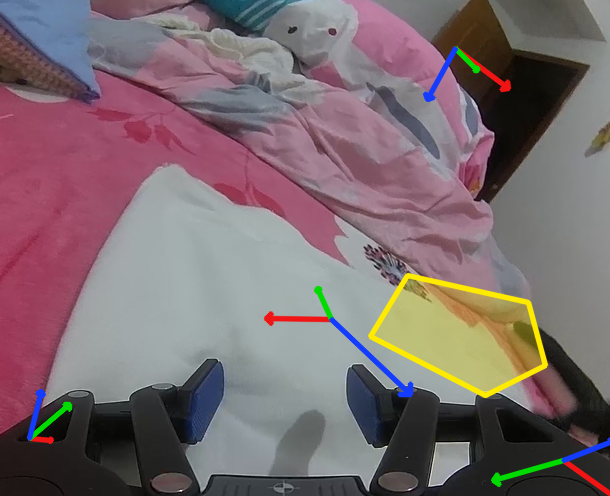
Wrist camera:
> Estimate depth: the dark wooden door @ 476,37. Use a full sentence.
The estimated depth of the dark wooden door @ 476,37 from the camera is 2168 millimeters.
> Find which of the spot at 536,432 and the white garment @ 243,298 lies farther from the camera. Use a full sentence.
Of the spot at 536,432 and the white garment @ 243,298, the camera is farther from the white garment @ 243,298.
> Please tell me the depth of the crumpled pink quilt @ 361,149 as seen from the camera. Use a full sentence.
From where the picture was taken, the crumpled pink quilt @ 361,149 is about 679 millimeters away.
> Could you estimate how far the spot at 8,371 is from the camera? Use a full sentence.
Seen from the camera, the spot at 8,371 lies at a depth of 99 millimeters.
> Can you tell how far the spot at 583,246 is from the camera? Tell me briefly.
The spot at 583,246 sits 1481 millimeters from the camera.
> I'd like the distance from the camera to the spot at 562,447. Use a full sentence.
Relative to the camera, the spot at 562,447 sits at a depth of 61 millimeters.
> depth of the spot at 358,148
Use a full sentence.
Seen from the camera, the spot at 358,148 lies at a depth of 677 millimeters.
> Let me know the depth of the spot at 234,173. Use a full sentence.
The camera sees the spot at 234,173 at a depth of 457 millimeters.
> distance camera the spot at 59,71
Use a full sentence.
The z-distance from the camera to the spot at 59,71 is 306 millimeters.
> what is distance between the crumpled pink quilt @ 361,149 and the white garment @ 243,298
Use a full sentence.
The actual distance between the crumpled pink quilt @ 361,149 and the white garment @ 243,298 is close to 538 millimeters.
